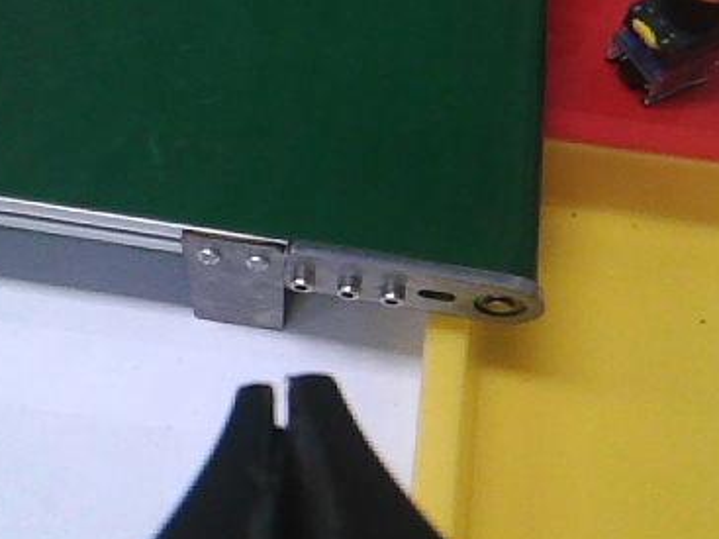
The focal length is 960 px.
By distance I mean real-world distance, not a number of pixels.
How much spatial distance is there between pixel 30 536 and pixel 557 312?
20.3cm

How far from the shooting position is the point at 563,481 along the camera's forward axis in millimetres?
347

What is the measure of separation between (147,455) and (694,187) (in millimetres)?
226

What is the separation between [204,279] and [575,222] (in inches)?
5.98

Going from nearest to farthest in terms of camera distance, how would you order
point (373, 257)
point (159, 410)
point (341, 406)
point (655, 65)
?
point (341, 406) < point (373, 257) < point (159, 410) < point (655, 65)

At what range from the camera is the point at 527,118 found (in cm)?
32.5

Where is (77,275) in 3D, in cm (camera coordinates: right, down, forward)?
(-10.8, 0.2, 36.3)

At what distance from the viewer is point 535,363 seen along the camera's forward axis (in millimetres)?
363

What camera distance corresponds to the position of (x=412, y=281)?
0.999ft

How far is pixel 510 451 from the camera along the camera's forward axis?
34.9cm

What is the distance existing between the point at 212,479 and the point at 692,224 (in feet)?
1.10

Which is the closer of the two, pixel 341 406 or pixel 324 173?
pixel 341 406

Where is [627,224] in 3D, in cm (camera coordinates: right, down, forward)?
(10.5, -1.8, 39.0)

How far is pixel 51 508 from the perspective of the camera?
328 mm

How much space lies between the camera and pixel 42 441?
33.7 cm

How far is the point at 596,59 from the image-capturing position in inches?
16.59

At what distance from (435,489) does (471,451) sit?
31mm

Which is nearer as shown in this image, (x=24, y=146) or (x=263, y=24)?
(x=24, y=146)

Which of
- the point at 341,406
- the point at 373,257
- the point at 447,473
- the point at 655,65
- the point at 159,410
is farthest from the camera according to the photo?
the point at 655,65

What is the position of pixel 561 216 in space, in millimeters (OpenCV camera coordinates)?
(79, -21, 389)

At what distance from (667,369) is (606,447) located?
3.9 cm

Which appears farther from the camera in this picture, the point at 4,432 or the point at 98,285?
the point at 98,285

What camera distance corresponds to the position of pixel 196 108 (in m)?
0.32
